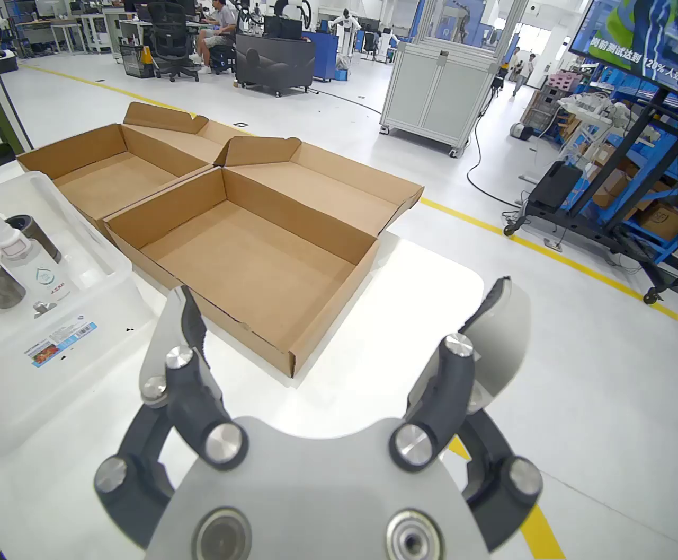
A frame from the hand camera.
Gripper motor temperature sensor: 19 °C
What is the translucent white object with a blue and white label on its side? It is a plastic storage bin.
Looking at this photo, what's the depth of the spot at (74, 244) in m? 0.381 m.
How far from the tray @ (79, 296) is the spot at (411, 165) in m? 2.256 m.
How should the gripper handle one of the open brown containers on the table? It should grasp a side wall gently, so that the cardboard is not crushed or bent.
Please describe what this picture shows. The picture shows a two-fingered gripper above a white table holding open cardboard boxes and a plastic bin, with a workshop containing equipment, chairs and people in the background.
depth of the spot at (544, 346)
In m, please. 1.028 m.
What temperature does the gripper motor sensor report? 19 °C
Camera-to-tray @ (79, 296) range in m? 0.228 m.
